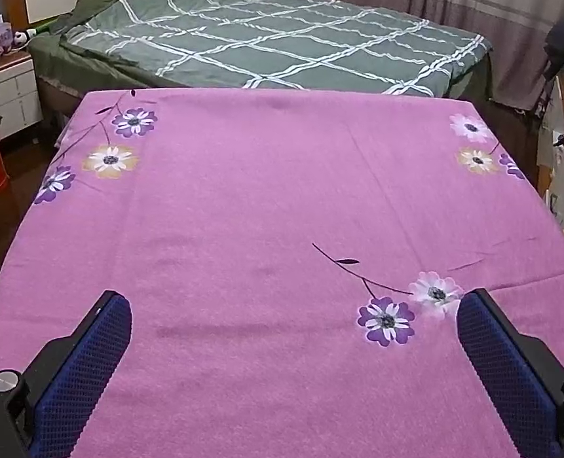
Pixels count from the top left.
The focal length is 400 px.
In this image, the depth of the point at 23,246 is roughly 13.2 inches.
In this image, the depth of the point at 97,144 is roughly 18.8 inches.
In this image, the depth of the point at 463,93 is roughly 56.2 inches.
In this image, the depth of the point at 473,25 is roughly 98.9 inches.
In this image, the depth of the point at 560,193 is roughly 38.0 inches.
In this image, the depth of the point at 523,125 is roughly 99.2 inches.
